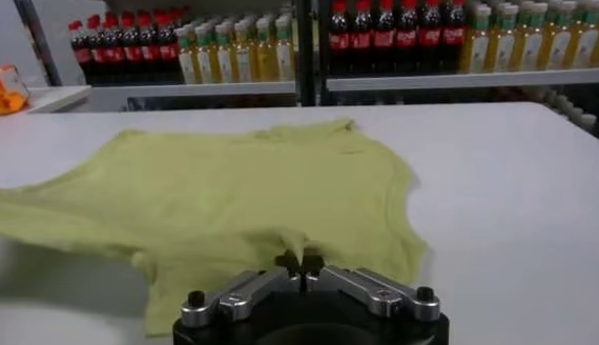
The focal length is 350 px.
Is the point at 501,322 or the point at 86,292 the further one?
the point at 86,292

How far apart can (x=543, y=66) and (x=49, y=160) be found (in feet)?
4.363

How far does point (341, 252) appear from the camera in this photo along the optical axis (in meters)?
0.341

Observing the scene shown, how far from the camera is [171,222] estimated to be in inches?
15.94

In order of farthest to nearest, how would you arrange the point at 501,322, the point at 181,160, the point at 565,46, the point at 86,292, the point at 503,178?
the point at 565,46, the point at 181,160, the point at 503,178, the point at 86,292, the point at 501,322

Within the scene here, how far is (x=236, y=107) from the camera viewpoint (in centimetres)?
143.5

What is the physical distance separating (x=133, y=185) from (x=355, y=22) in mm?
908

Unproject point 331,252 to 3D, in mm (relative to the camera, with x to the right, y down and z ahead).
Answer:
(31, 79, 340)

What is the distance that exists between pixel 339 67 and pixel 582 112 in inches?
33.36

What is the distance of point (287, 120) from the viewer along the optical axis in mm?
688

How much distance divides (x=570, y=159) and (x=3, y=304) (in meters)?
0.693

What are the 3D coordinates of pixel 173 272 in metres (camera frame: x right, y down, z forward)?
(-0.110, 0.088, 0.297)

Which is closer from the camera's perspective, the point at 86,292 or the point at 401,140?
the point at 86,292

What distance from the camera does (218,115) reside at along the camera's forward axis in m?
0.746

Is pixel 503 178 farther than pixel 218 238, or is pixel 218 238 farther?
pixel 503 178

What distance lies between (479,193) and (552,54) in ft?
3.037

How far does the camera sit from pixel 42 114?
850mm

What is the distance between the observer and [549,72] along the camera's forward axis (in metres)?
1.078

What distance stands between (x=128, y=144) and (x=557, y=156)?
0.686 meters

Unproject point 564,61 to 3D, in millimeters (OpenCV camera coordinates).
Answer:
(806, -336, 1086)

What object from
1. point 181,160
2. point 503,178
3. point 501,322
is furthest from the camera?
point 181,160

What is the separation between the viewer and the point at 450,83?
1.139 metres

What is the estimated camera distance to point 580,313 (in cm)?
27.6
